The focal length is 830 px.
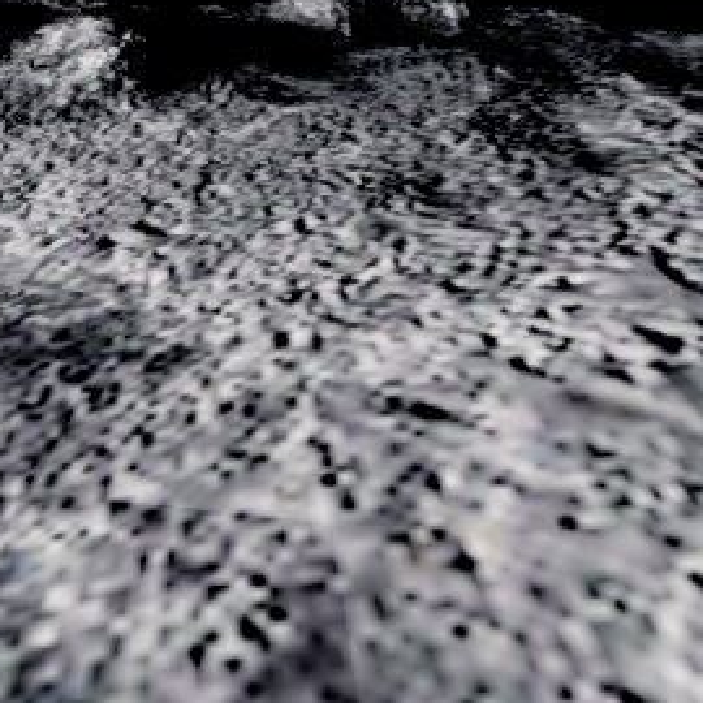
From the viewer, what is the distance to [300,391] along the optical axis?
4.12 ft

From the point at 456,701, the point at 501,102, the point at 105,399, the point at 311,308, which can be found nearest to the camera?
the point at 456,701

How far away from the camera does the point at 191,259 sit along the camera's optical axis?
165 centimetres

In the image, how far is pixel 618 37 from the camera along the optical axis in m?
2.87

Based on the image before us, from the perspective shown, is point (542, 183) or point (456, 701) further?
point (542, 183)

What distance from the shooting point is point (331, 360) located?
1310 mm

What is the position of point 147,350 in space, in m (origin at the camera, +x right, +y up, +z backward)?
(-0.35, 0.01, -1.40)

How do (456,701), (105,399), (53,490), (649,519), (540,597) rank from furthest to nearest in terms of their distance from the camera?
(105,399)
(53,490)
(649,519)
(540,597)
(456,701)

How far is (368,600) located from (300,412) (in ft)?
1.06

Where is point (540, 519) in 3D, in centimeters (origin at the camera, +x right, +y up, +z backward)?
(19, -17, -102)

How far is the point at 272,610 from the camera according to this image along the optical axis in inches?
37.2

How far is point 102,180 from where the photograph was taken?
6.74 feet

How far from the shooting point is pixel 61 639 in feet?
3.05

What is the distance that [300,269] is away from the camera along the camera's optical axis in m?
1.56

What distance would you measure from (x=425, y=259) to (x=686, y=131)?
782 mm

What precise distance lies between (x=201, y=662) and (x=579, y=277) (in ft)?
2.82

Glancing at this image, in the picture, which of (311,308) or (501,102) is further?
(501,102)

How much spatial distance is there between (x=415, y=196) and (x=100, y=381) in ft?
2.59

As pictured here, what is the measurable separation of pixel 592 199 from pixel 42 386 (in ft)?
3.53

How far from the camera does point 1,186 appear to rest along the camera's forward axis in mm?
2094

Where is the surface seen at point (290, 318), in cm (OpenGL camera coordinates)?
(-11, 6, -142)

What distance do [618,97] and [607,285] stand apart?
1.01 m
